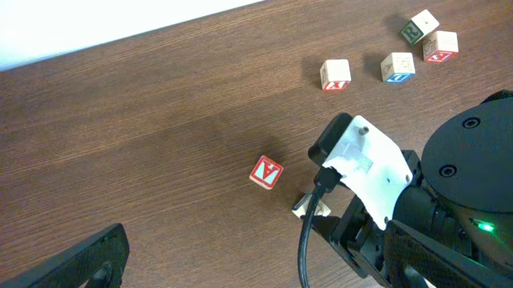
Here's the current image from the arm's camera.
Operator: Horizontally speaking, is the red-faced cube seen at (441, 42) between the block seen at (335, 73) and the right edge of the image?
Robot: Yes
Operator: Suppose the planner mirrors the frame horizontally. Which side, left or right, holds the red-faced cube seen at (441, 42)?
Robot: Left
